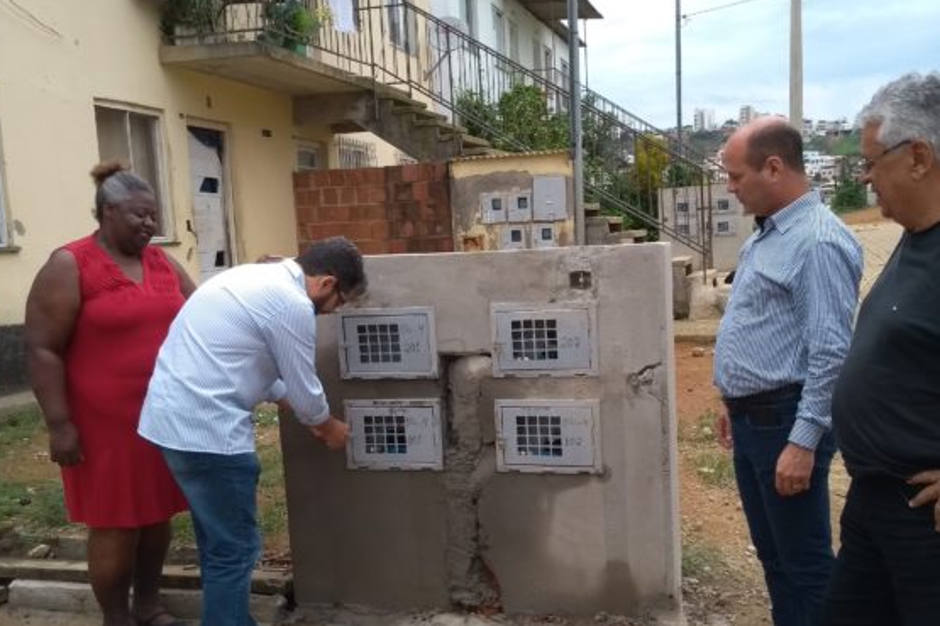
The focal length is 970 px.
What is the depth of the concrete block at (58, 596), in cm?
397.3
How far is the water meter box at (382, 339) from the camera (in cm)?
349.6
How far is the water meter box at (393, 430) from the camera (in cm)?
355.3
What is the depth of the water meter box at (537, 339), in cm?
333.8
